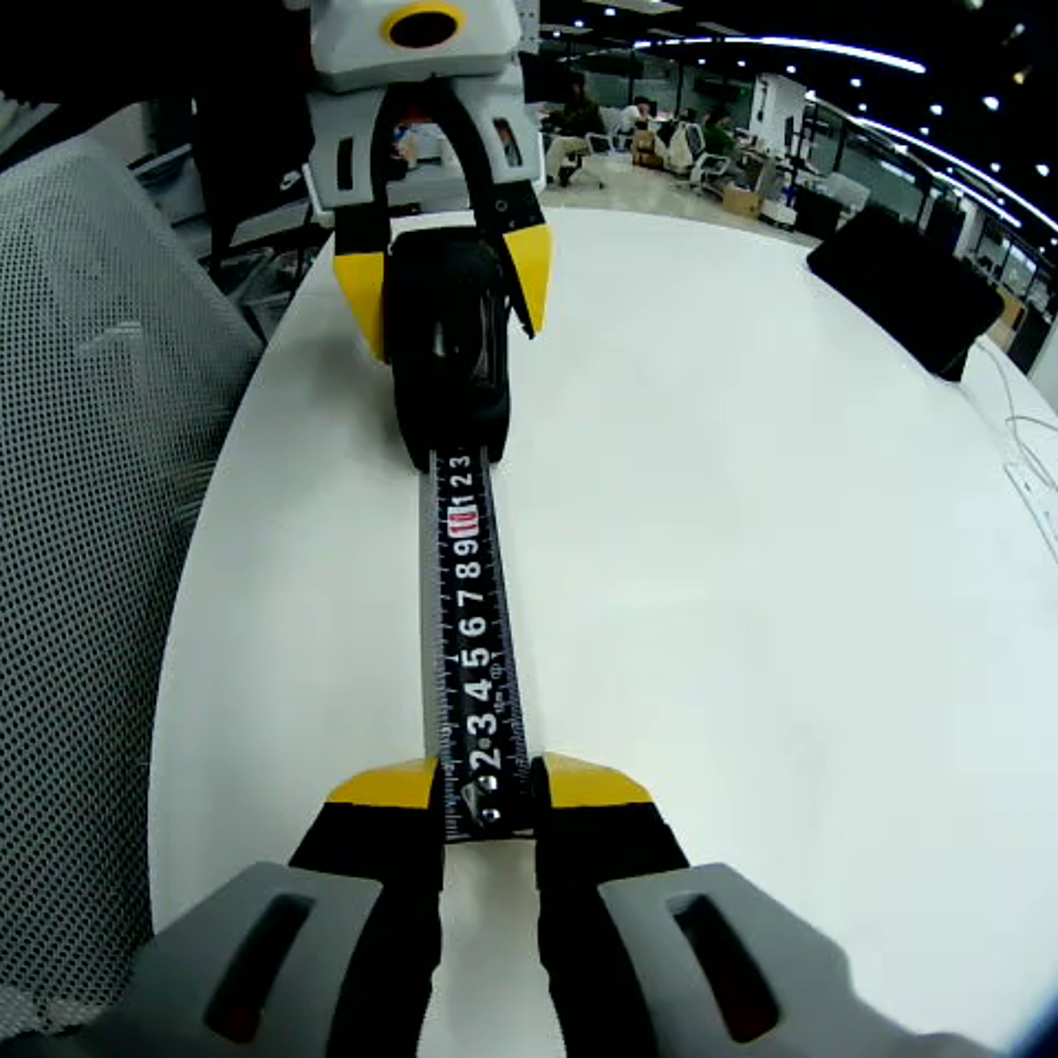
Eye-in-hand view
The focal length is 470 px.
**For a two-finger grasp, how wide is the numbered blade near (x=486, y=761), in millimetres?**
approximately 22 millimetres

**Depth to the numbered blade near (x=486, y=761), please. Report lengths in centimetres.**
approximately 11.6 centimetres

